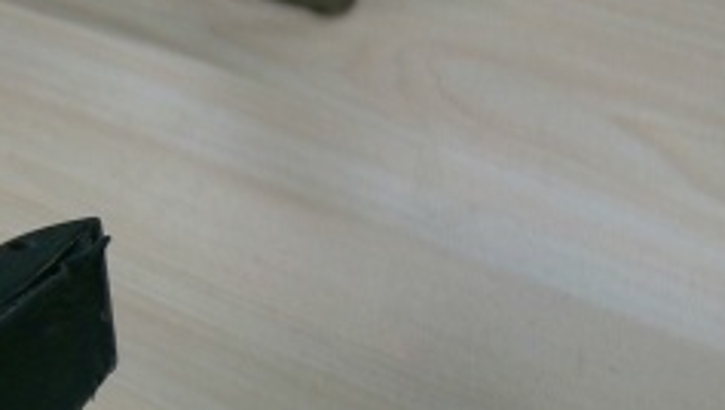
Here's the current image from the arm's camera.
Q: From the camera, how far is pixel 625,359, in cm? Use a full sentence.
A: Relative to the camera, pixel 625,359 sits at a depth of 20.1 cm.
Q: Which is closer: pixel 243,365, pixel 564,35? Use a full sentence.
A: From the camera's viewpoint, the closer of pixel 243,365 and pixel 564,35 is pixel 243,365.
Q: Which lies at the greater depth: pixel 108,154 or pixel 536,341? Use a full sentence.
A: Of the two, pixel 108,154 and pixel 536,341, the farther is pixel 108,154.
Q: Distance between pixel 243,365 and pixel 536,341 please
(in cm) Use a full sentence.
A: The segment joining pixel 243,365 and pixel 536,341 has a length of 9.1 cm.
